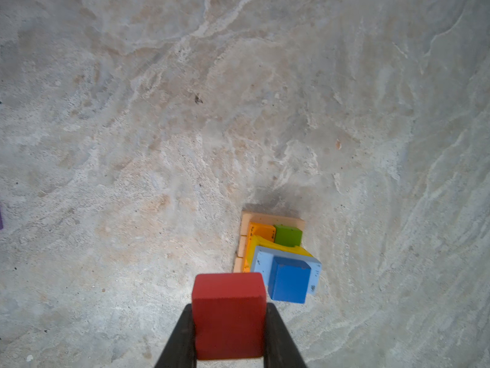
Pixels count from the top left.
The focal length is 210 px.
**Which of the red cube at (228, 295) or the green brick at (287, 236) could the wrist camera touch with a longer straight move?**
the green brick

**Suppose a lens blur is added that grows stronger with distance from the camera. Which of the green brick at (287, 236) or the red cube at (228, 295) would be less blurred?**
the red cube

